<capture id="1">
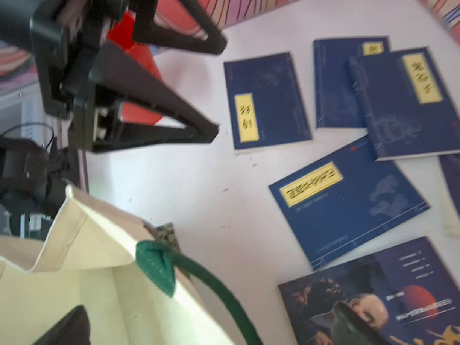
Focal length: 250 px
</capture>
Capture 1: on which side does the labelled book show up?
right
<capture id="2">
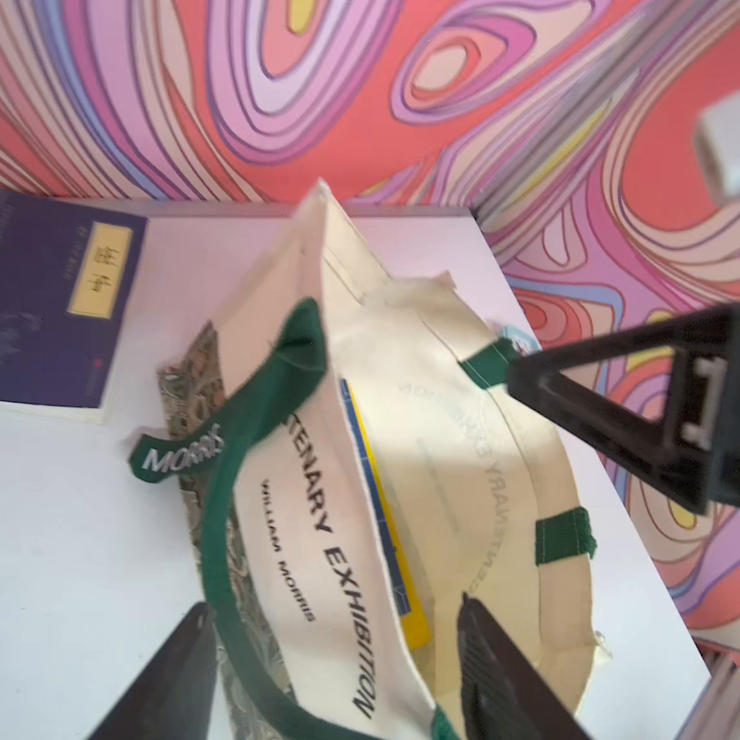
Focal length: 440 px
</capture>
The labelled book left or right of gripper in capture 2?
left
